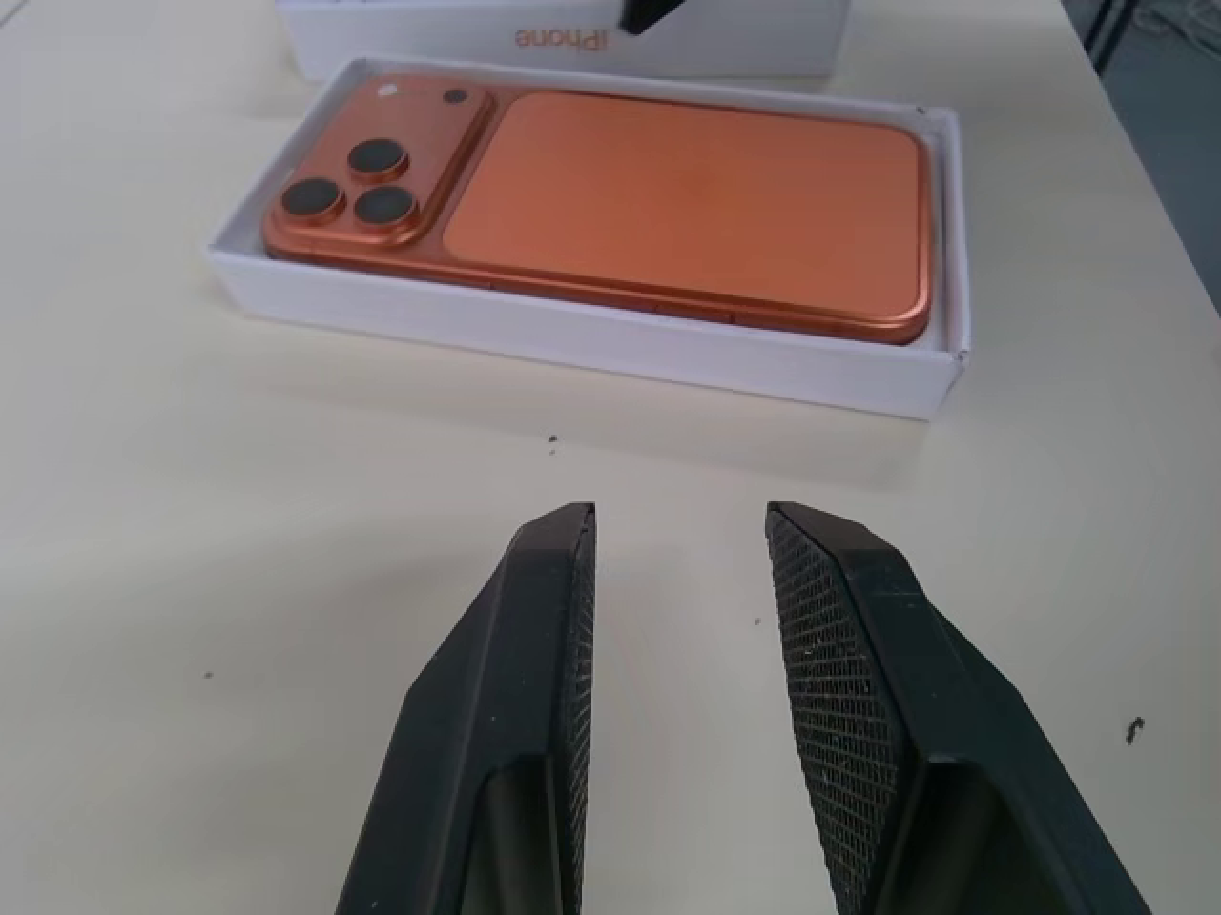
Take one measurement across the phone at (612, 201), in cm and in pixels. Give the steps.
Real size: about 15.5 cm
Endpoints: (301, 164), (932, 239)
Apparent size = sqrt((932 - 301)^2 + (239 - 164)^2) = 635 px
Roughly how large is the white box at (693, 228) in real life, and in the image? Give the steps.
Real size: about 17.9 cm
Endpoints: (269, 164), (965, 269)
Apparent size = sqrt((965 - 269)^2 + (269 - 164)^2) = 704 px
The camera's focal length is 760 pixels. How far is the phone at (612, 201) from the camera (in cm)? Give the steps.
Depth = focal length * real size / apparent size = 760 * 15.5 / 635 = 18.6 cm
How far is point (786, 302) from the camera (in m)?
0.163
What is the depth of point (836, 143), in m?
0.195
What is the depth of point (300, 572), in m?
0.154
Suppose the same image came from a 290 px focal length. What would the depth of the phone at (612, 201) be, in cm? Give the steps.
Depth = focal length * real size / apparent size = 290 * 15.5 / 635 = 7.1 cm
